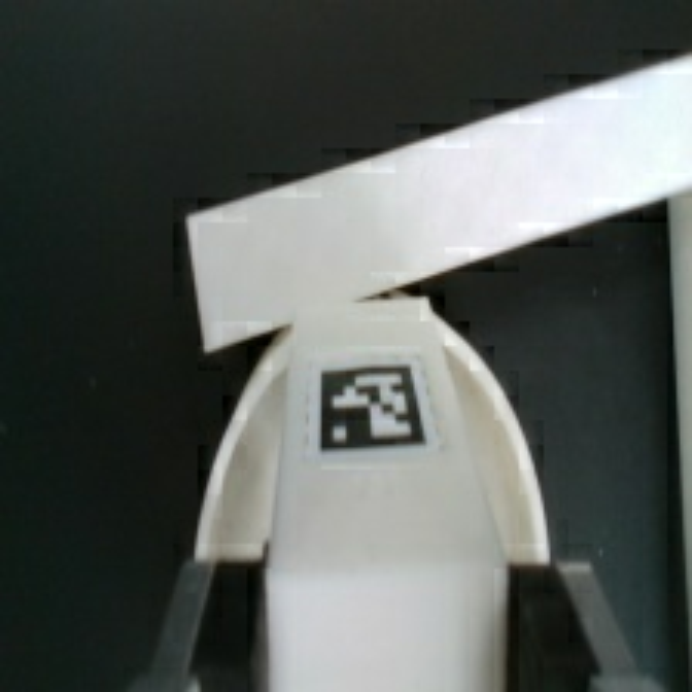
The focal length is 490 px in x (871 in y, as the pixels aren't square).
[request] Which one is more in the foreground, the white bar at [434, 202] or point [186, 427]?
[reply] The white bar at [434, 202].
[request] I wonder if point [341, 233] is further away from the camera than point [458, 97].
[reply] No.
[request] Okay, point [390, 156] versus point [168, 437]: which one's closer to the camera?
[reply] Point [390, 156].
